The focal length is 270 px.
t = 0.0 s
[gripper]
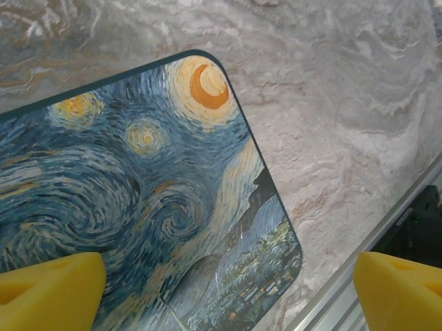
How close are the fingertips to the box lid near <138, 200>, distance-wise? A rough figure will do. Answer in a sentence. The box lid near <138, 200> lies roughly 4 centimetres from the fingertips.
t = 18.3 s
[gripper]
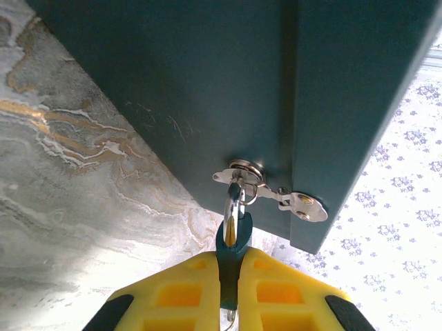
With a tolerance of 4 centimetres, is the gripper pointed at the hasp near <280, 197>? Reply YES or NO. YES
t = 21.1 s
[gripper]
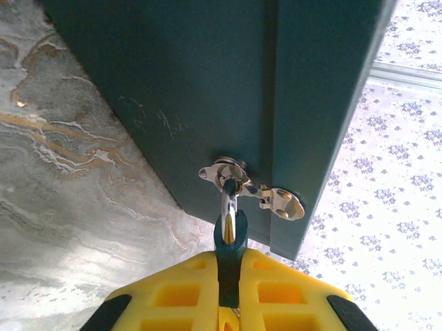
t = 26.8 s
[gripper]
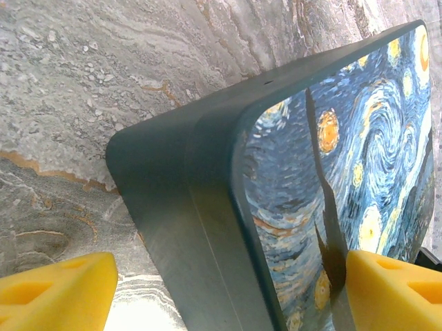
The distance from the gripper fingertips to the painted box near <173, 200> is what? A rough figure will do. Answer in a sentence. The distance separating the painted box near <173, 200> from the fingertips is 3 centimetres.
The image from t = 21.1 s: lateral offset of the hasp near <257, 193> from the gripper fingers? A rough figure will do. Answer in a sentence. The lateral move that lines the hand up with the hasp near <257, 193> is 1 centimetre to the right.
